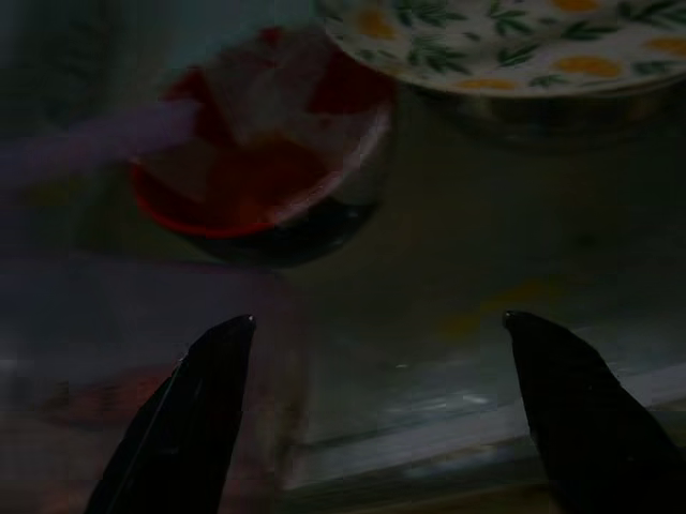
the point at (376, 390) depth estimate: 181 millimeters
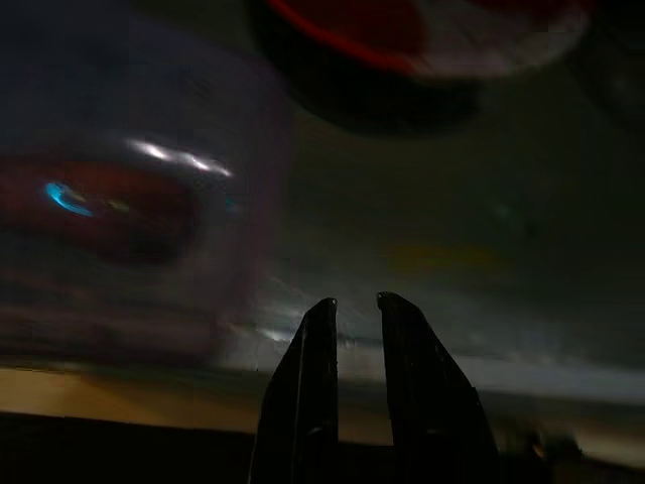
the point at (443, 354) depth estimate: 85 millimeters
